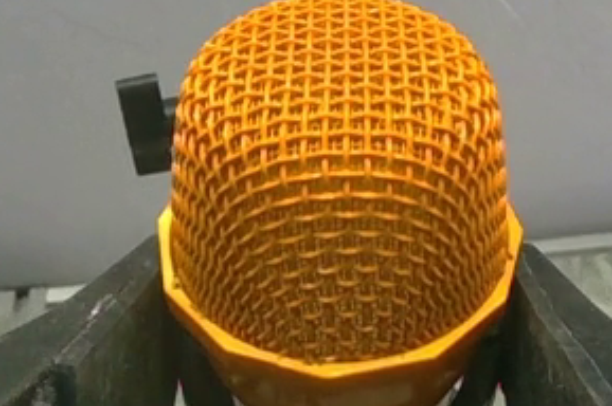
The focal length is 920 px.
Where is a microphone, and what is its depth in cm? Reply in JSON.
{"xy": [339, 233], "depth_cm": 10.8}
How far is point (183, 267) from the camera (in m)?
0.121
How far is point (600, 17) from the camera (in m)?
0.503
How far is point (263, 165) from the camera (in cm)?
10.7
